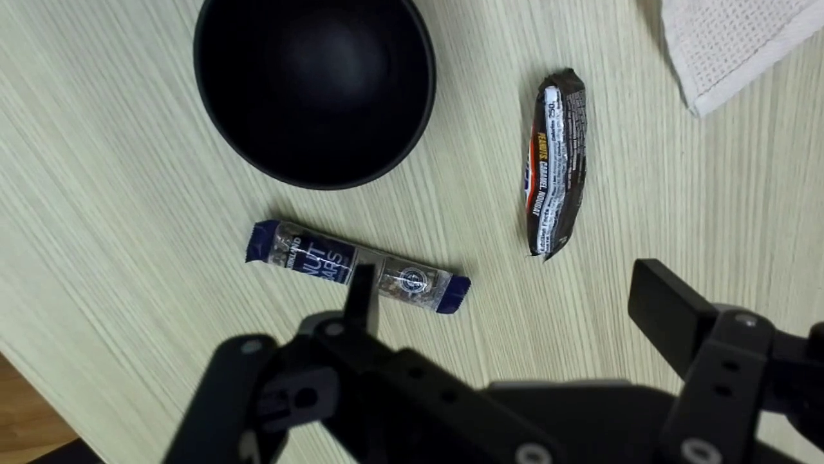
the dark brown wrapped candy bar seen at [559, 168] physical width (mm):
38
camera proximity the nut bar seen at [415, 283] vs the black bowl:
black bowl
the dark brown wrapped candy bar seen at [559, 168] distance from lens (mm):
295
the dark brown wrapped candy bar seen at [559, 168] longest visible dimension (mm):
127
